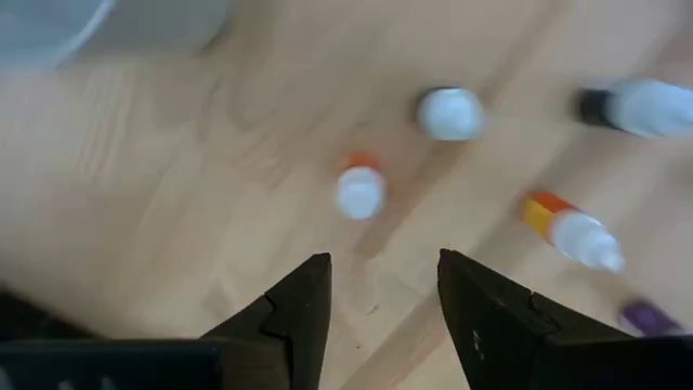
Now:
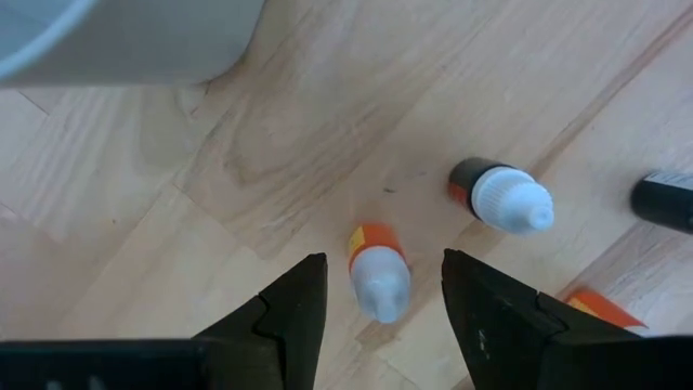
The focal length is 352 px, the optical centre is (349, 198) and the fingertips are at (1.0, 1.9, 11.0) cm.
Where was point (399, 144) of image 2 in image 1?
[368, 81]
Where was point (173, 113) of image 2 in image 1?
[181, 76]
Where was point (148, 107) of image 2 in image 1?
[159, 75]
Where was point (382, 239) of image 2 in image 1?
[363, 162]
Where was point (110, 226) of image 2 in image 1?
[143, 179]
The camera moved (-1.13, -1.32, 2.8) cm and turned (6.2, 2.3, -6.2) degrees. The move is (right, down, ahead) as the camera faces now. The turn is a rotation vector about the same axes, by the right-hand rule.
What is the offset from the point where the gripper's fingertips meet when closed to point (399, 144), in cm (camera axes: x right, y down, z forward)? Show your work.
In image 1: (368, 81)
Lens distortion: small
With the camera's turn undone = (368, 81) rotated by (-6.2, -2.3, 6.2) degrees = (364, 124)
Disparity in x = 364 − 399 = -35 px
Pixels from centre = 364 − 349 = 15 px
Depth = (focal length × move right − pixels from centre × move ahead) ÷ disparity = (352 × (-1.13) − 15 × 2.8) ÷ (-35) = (-397.76 − 42) ÷ (-35) = -439.76 ÷ (-35) = 12.6 cm
Right of the camera = (x − centre x) × depth ÷ focal length = (399 − 349) × 12.6 ÷ 352 = 1.8 cm
Down from the camera = (y − centre y) × depth ÷ focal length = (144 − 198) × 12.6 ÷ 352 = -1.9 cm
Offset = (right, down, depth) − fingertips = (1.8, -1.9, 12.6) − (1.0, 1.9, 11.0) = (0.8, -3.8, 1.6) cm
Would the fingertips close on that exact spot? no
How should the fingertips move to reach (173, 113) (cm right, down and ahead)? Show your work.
In image 1: (181, 76)
Lens distortion: small
With the camera's turn undone = (181, 76) rotated by (-6.2, -2.3, 6.2) degrees = (181, 98)
Disparity in y = 98 − 113 = -15 px
Pixels from centre = 98 − 198 = -100 px
Depth = (focal length × move down − pixels from centre × move ahead) ÷ disparity = (352 × (-1.32) − (-100) × 2.8) ÷ (-15) = (-464.64 − (-280)) ÷ (-15) = -184.64 ÷ (-15) = 12.3 cm
Right of the camera = (x − centre x) × depth ÷ focal length = (173 − 349) × 12.3 ÷ 352 = -6.2 cm
Down from the camera = (y − centre y) × depth ÷ focal length = (113 − 198) × 12.3 ÷ 352 = -3.0 cm
Offset = (right, down, depth) − fingertips = (-6.2, -3.0, 12.3) − (1.0, 1.9, 11.0) = (-7.2, -4.9, 1.3) cm
Would the fingertips close on that exact spot? no
